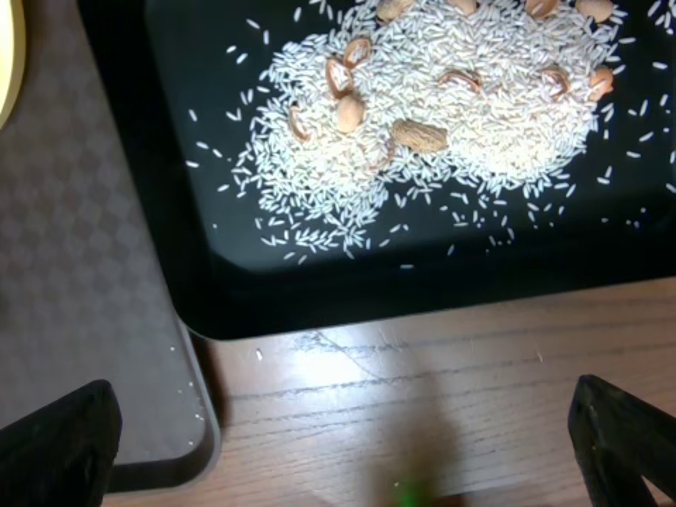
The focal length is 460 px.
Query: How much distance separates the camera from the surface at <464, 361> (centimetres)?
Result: 27.3 centimetres.
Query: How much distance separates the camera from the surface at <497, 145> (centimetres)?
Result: 23.0 centimetres.
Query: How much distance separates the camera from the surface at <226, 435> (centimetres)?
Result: 30.2 centimetres.
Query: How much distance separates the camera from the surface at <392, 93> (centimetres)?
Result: 22.6 centimetres.
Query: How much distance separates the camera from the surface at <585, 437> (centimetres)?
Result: 9.1 centimetres.
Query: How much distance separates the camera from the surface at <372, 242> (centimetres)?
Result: 25.2 centimetres.
